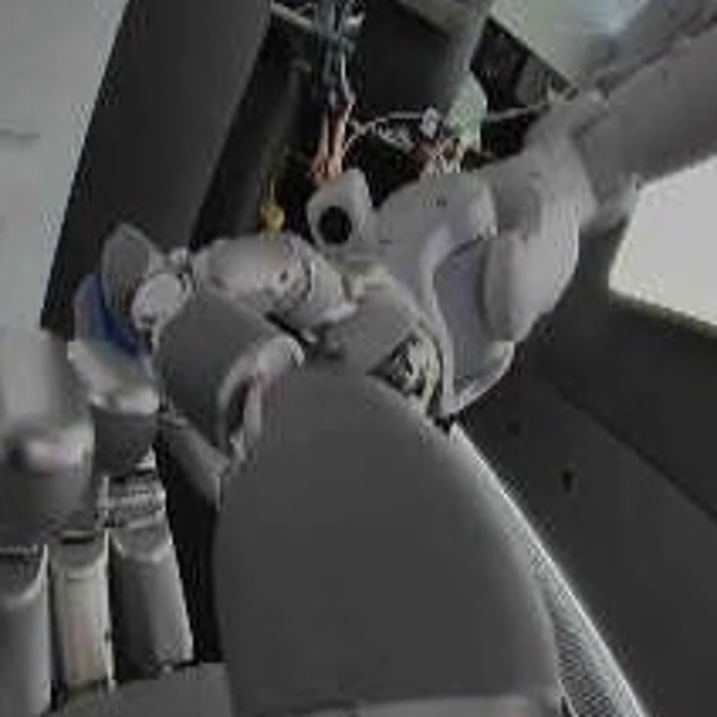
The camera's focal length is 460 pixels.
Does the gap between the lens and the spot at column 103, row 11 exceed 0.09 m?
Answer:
yes
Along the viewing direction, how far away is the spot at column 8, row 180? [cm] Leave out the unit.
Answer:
15.6
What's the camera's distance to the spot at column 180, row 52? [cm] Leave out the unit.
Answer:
32.0
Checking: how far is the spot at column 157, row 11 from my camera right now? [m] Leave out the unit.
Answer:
0.246
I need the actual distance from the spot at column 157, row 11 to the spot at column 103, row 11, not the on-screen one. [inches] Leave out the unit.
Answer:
3.1
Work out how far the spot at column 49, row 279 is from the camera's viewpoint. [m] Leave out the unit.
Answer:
0.237
